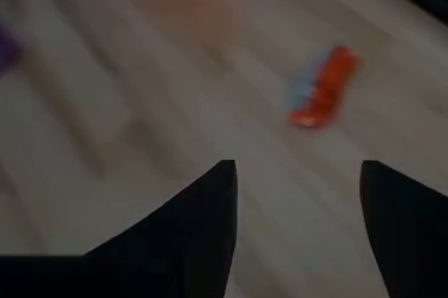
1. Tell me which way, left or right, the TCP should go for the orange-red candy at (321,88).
It's right for the orange-red candy at (321,88).
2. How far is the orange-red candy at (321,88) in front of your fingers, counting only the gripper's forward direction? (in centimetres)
Something like 21.3 centimetres.
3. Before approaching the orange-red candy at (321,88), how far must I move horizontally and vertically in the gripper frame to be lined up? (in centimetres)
Move the gripper 3.5 centimetres right and 4.1 centimetres down.
